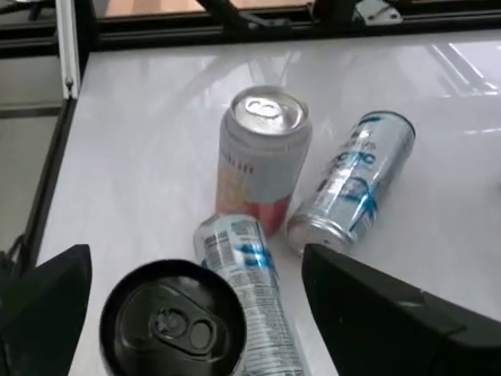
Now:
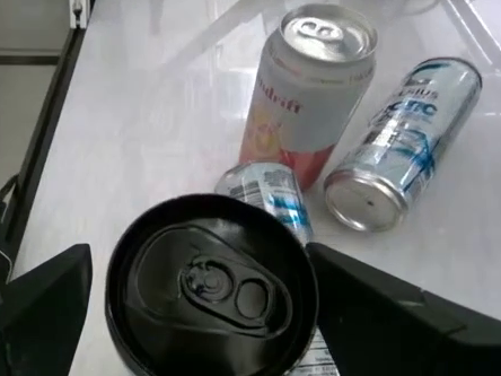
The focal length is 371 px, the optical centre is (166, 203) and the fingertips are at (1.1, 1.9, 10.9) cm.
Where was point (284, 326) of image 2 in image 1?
[223, 354]
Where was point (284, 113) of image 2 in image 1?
[242, 174]
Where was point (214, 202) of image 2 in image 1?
[177, 265]
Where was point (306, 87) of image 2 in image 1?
[255, 154]
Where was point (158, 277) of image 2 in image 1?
[135, 322]
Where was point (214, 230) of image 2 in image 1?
[176, 286]
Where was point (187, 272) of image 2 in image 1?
[155, 317]
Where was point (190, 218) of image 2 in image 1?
[159, 277]
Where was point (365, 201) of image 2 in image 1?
[321, 240]
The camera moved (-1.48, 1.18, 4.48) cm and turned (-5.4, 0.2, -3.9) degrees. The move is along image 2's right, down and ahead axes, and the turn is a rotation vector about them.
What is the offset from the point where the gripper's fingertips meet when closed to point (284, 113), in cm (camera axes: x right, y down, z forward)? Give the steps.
In image 1: (242, 174)
Lens distortion: small
Without the rotation = (242, 174) rotated by (5.4, -0.2, 3.9) degrees = (245, 144)
Disparity in x = 245 − 284 = -39 px
Pixels from centre = 245 − 166 = 79 px
Depth = (focal length × move right − pixels from centre × move ahead) / disparity = (371 × (-1.48) − 79 × 4.48) / (-39) = (-549.08 − 353.92) / (-39) = -903 / (-39) = 23.2 cm
Right of the camera = (x − centre x) × depth / focal length = (284 − 166) × 23.2 / 371 = 7.4 cm
Down from the camera = (y − centre y) × depth / focal length = (113 − 203) × 23.2 / 371 = -5.6 cm
Offset = (right, down, depth) − fingertips = (7.4, -5.6, 23.2) − (1.1, 1.9, 10.9) = (6.3, -7.5, 12.3) cm
Would the fingertips close on that exact spot? no
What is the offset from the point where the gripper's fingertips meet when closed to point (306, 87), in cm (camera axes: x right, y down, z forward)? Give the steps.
In image 1: (255, 154)
Lens distortion: small
Without the rotation = (255, 154) rotated by (5.4, -0.2, 3.9) degrees = (259, 124)
Disparity in x = 259 − 306 = -47 px
Pixels from centre = 259 − 166 = 93 px
Depth = (focal length × move right − pixels from centre × move ahead) / disparity = (371 × (-1.48) − 93 × 4.48) / (-47) = (-549.08 − 416.64) / (-47) = -965.72 / (-47) = 20.5 cm
Right of the camera = (x − centre x) × depth / focal length = (306 − 166) × 20.5 / 371 = 7.7 cm
Down from the camera = (y − centre y) × depth / focal length = (87 − 203) × 20.5 / 371 = -6.4 cm
Offset = (right, down, depth) − fingertips = (7.7, -6.4, 20.5) − (1.1, 1.9, 10.9) = (6.6, -8.3, 9.6) cm
Would the fingertips close on that exact spot? no
